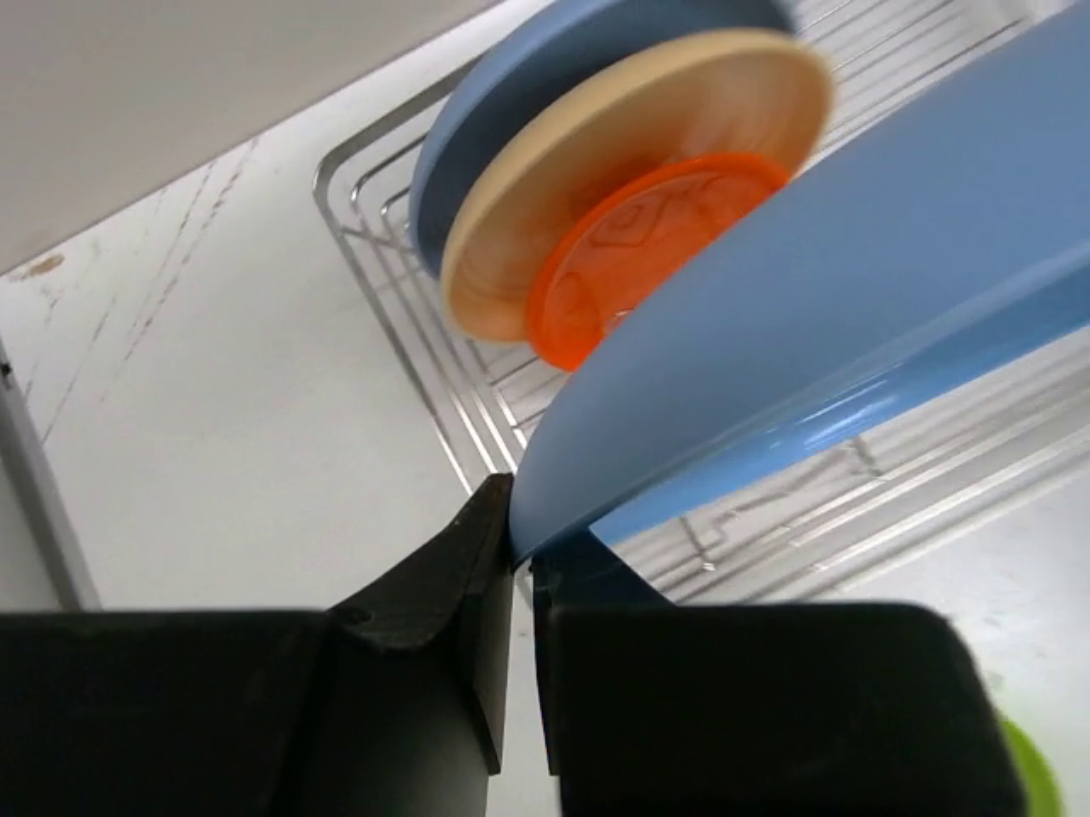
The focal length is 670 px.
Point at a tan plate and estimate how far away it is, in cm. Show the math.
Location: (733, 89)
Opposite edges: (441, 279), (812, 53)
Span in pixels = sqrt((812 - 441)^2 + (279 - 53)^2) = 434 px
Physical span: about 16.5 cm
Depth = focal length * physical span / span in pixels = 670 * 16.5 / 434 = 25.5 cm
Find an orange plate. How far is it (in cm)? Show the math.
Location: (665, 217)
Opposite edges: (528, 337), (738, 153)
Span in pixels = sqrt((738 - 528)^2 + (337 - 153)^2) = 279 px
Physical span: about 12.9 cm
Depth = focal length * physical span / span in pixels = 670 * 12.9 / 279 = 31.0 cm
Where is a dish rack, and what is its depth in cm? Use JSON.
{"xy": [864, 506], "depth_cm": 40.0}
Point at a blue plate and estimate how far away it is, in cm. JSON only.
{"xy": [576, 38], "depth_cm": 22.9}
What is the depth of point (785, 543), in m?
0.407
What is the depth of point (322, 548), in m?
0.456
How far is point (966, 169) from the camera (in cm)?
7.0
